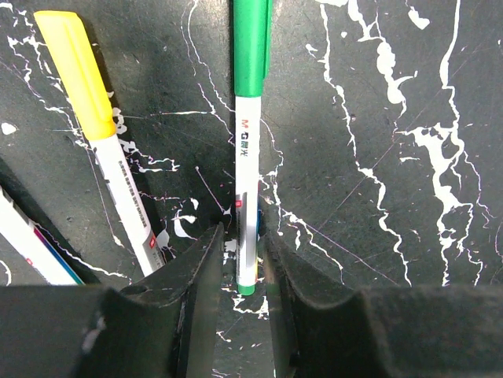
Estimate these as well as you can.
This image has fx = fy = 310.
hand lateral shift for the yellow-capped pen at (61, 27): 54 millimetres left.
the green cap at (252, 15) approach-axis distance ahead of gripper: 28 millimetres.
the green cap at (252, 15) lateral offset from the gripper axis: 4 millimetres right.
